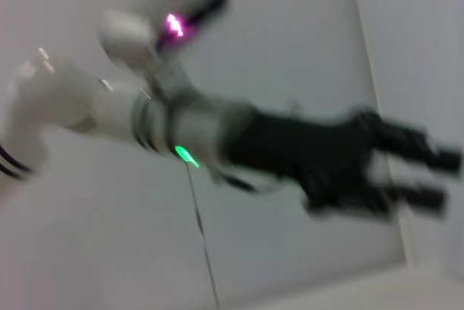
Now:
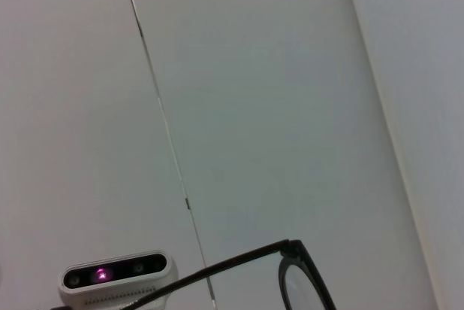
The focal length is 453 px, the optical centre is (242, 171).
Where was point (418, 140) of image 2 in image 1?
[395, 82]
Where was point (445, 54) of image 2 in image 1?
[427, 0]
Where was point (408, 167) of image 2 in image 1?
[384, 108]
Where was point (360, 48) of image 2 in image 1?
out of view
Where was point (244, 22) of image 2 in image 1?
out of view
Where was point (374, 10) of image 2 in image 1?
out of view
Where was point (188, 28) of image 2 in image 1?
out of view
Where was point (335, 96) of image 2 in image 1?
[322, 36]
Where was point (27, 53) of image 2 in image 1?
out of view
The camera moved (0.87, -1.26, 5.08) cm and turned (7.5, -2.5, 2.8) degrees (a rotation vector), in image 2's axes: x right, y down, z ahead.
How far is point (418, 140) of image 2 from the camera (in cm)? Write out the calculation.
Same point in image 1: (395, 82)
Lens distortion: small
Corrected for the turn = (395, 82) rotated by (-7.5, 2.5, -2.8) degrees = (411, 134)
Shift in x = 411 − 418 = -7 px, too small to triangulate
Estimated depth ≈ 72.1 cm
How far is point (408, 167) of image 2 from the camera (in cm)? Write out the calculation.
Same point in image 1: (384, 108)
Lens distortion: small
Corrected for the turn = (384, 108) rotated by (-7.5, 2.5, -2.8) degrees = (403, 160)
Shift in y = 160 − 167 = -7 px, too small to triangulate
Estimated depth ≈ 76.1 cm
